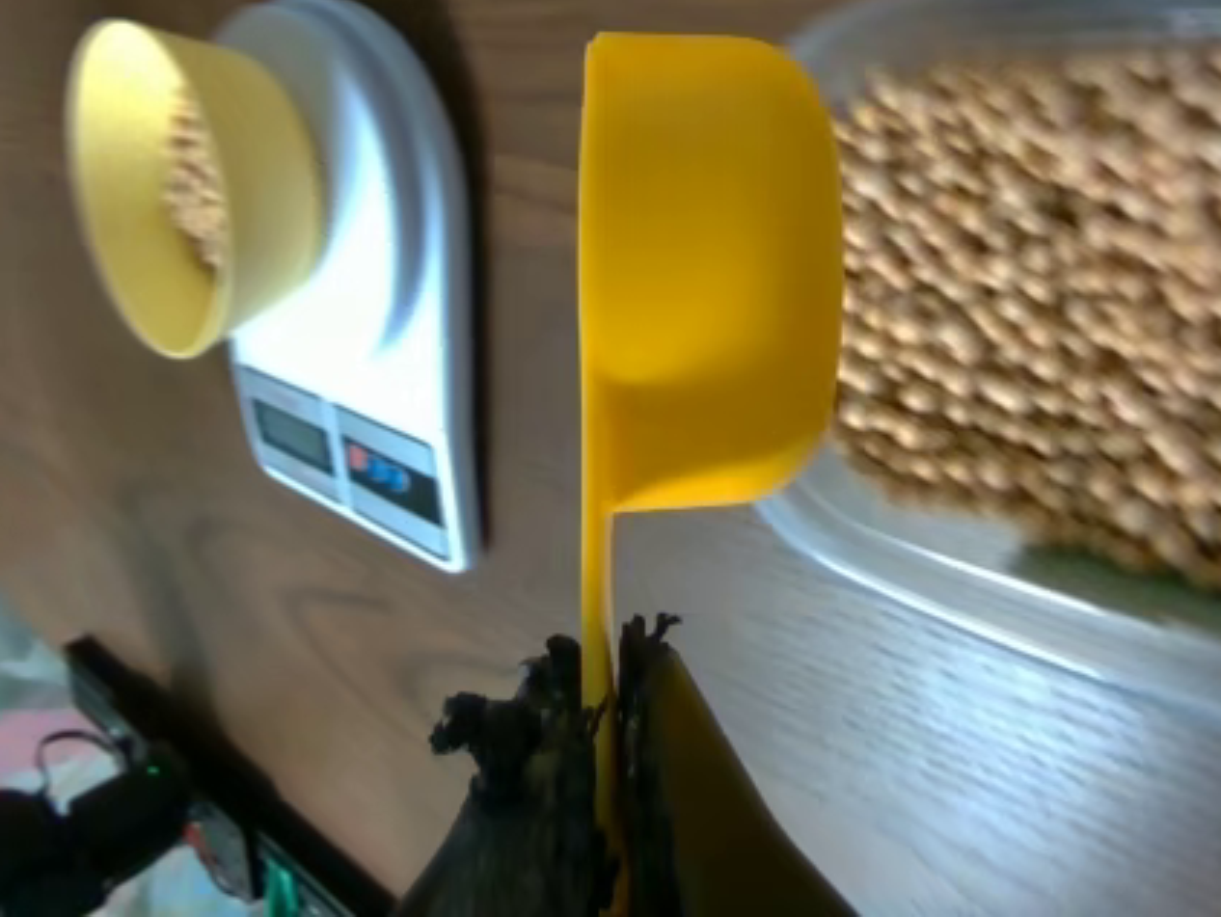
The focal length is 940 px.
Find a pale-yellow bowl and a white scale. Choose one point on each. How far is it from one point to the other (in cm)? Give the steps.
Pale-yellow bowl: at (160, 270), depth: about 38.2 cm
White scale: at (351, 357), depth: about 36.7 cm
Gap across the image: about 8.9 cm
Depth gap = 38.2 - 36.7 = 1.5 cm
Straight-line distance = sqrt(gap across the image^2 + depth gap^2) = sqrt(8.9^2 + 1.5^2) = 9.0 cm
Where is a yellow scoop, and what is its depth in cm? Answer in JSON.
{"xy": [713, 209], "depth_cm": 10.8}
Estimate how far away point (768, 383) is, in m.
0.108
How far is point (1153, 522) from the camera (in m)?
0.172
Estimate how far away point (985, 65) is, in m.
0.169
